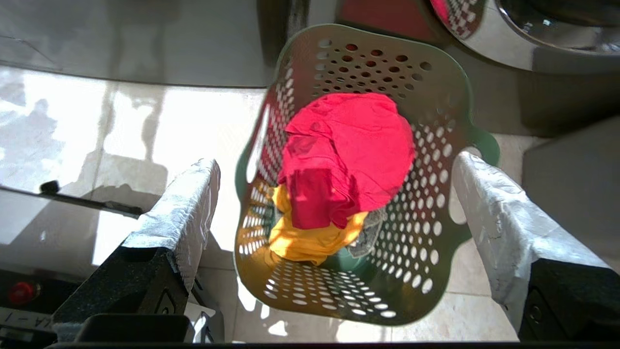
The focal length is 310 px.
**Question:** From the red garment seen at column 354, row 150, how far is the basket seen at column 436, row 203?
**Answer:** 16.5 cm.

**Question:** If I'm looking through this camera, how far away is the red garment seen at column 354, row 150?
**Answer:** 54.8 cm.

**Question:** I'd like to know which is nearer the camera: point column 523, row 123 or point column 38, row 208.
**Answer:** Point column 38, row 208.

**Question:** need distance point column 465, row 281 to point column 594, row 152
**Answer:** 34.9 cm.

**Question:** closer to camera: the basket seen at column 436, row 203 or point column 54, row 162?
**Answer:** The basket seen at column 436, row 203.

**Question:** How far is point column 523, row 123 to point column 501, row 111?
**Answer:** 10.0 cm.

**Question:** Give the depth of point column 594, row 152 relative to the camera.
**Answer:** 56.9 cm.

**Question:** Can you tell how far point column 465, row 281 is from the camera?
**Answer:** 69.6 cm.

